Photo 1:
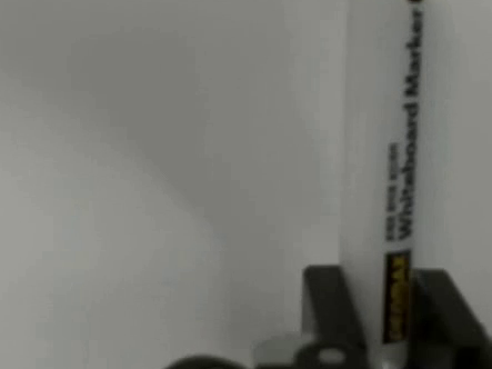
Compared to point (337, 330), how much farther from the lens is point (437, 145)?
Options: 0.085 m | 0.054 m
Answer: 0.054 m
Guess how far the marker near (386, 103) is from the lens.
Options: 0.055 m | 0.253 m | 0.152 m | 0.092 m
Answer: 0.152 m
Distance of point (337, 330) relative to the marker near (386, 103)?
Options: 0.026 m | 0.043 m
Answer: 0.043 m
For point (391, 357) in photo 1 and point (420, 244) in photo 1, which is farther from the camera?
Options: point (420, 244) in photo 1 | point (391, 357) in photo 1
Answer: point (420, 244) in photo 1
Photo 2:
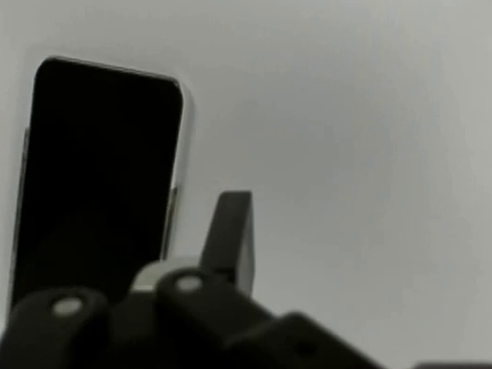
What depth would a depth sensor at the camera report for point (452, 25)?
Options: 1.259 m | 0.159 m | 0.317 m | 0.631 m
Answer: 0.317 m
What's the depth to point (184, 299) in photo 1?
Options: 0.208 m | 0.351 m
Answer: 0.208 m
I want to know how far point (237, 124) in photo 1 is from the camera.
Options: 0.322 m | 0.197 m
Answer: 0.197 m
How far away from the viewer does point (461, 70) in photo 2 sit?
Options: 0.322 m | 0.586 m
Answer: 0.322 m
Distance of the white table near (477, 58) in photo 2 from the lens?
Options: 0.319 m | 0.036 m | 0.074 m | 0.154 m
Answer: 0.319 m
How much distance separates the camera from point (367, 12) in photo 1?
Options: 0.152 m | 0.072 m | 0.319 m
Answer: 0.152 m
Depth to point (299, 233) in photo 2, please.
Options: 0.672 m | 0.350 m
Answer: 0.350 m
